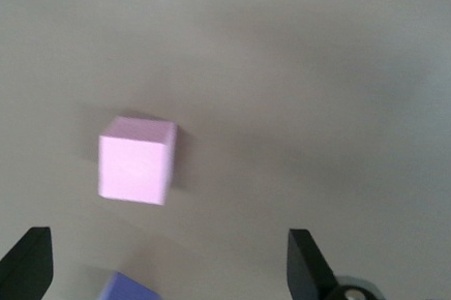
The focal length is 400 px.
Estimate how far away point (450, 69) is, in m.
0.379
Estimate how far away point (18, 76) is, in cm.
42.6
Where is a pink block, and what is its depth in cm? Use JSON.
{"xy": [137, 147], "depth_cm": 37.0}
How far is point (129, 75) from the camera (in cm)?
41.3
